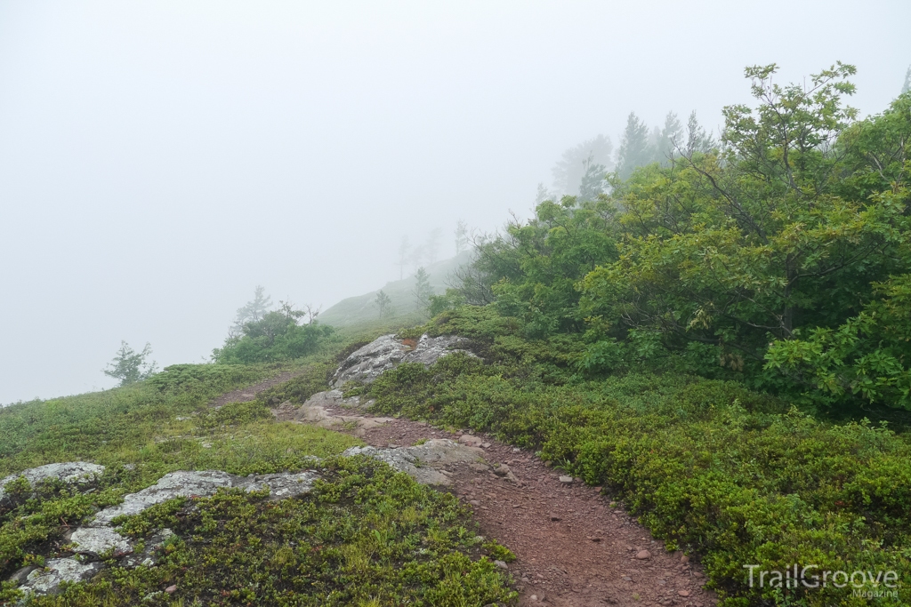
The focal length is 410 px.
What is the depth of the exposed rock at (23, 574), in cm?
509.0
